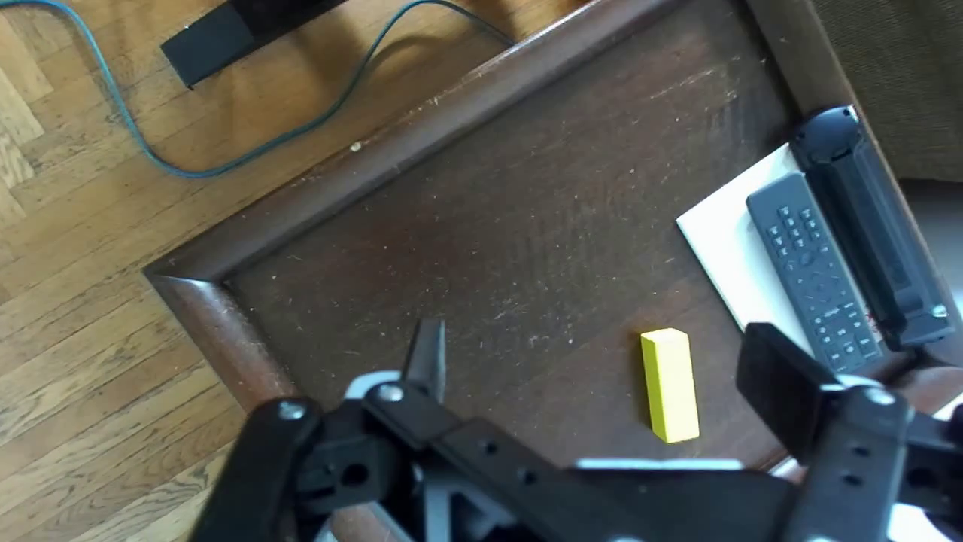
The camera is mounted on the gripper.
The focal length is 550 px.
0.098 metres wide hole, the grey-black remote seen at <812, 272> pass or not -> Yes
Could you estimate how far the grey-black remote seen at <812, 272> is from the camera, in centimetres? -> I'd say 42.6 centimetres.
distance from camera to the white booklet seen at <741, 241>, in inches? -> Roughly 17.4 inches from the viewpoint.
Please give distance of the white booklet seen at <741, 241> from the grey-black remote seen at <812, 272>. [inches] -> roughly 2.2 inches
